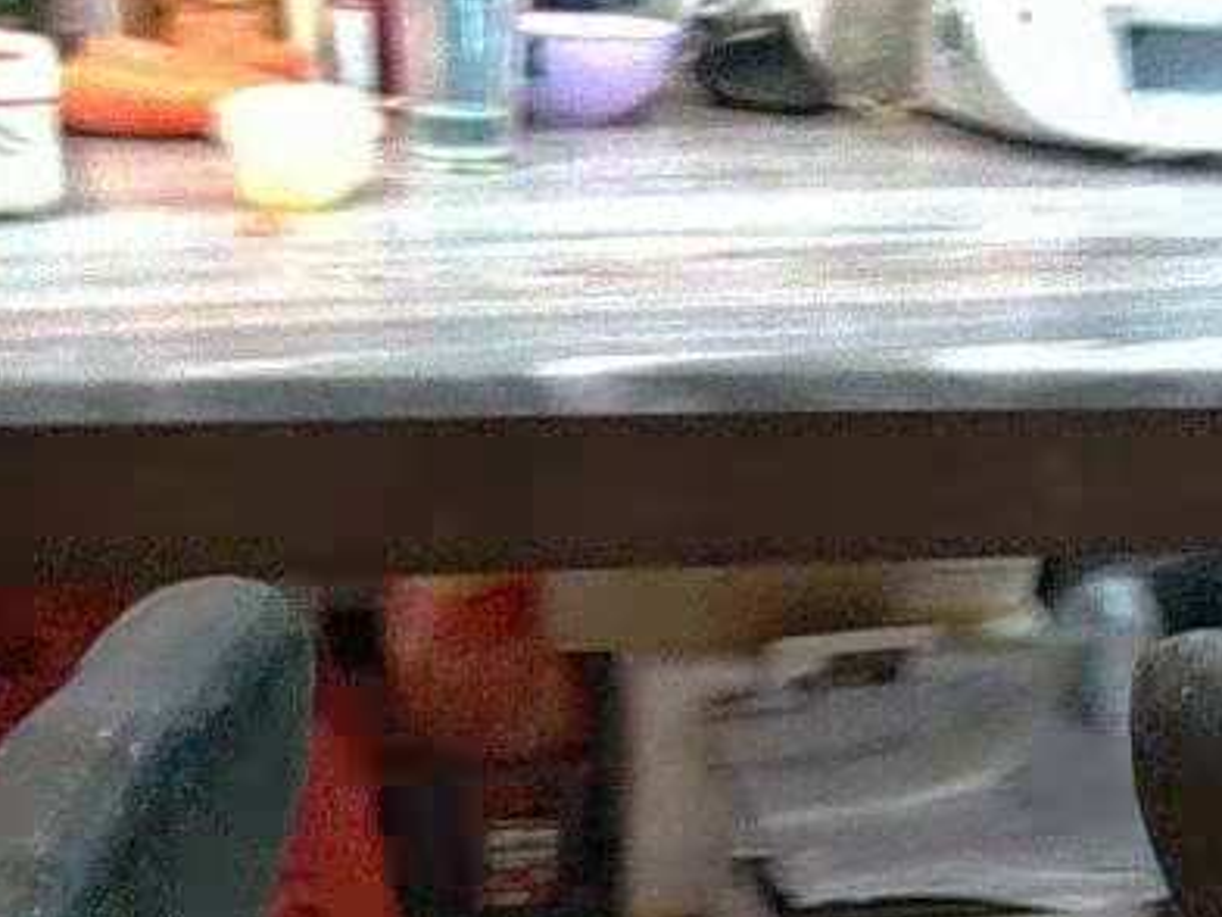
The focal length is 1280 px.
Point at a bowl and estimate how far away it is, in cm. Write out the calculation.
Pixel: (303, 135)
Endpoints: (229, 148), (375, 148)
Span in pixels = 375 − 229 = 146 px
True span ≈ 6.8 cm
Distance from the camera = focal length × true span ÷ span in pixels = 1280 × 6.8 ÷ 146 = 59.6 cm
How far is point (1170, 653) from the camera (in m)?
0.099
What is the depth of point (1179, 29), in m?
0.791
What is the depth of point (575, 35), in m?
0.781
